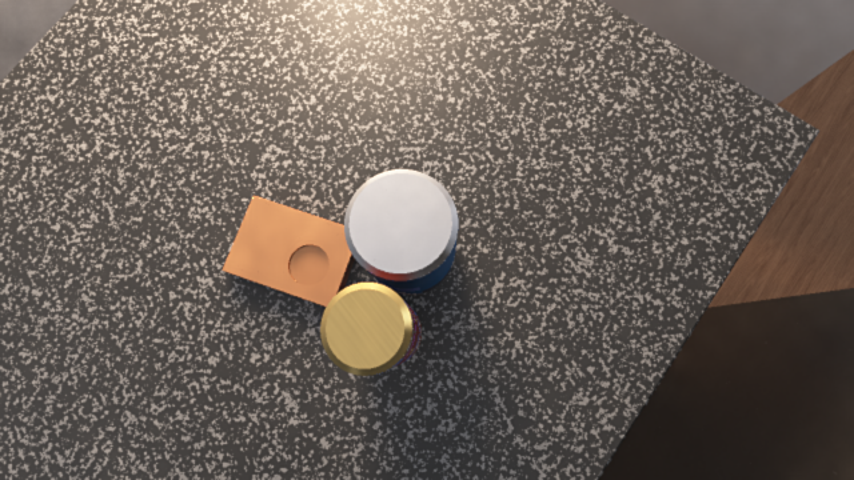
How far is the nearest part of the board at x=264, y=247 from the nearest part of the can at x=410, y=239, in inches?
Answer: 0.3
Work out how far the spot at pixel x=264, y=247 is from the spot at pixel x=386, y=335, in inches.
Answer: 7.1
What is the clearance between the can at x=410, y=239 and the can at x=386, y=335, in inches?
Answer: 0.2
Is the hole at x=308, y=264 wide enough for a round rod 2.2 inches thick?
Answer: Nope.
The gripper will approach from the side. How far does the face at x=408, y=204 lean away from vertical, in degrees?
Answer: 90
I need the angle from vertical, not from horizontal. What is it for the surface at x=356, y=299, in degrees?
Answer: 90
